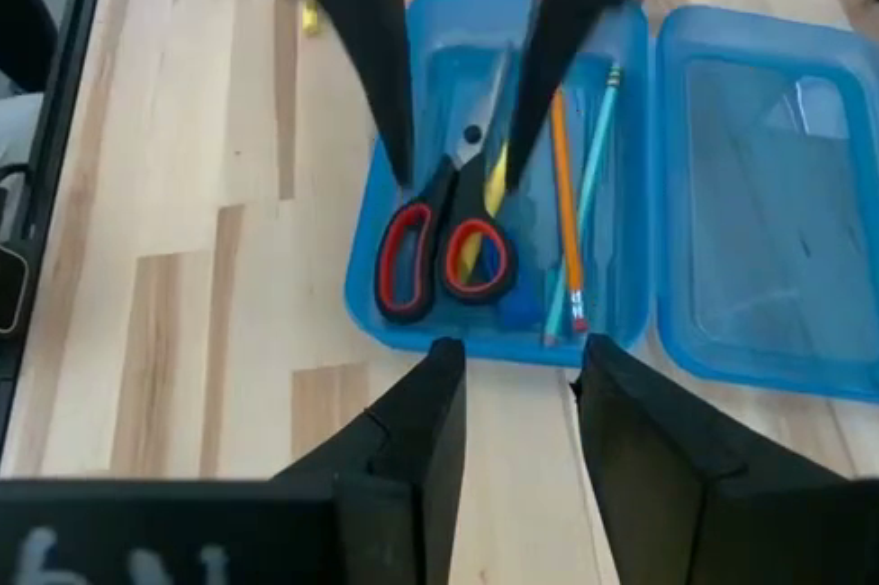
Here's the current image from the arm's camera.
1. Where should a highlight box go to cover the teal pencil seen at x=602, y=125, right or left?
right
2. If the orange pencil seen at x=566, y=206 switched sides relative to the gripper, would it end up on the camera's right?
no
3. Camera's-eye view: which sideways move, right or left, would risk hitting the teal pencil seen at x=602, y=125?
right
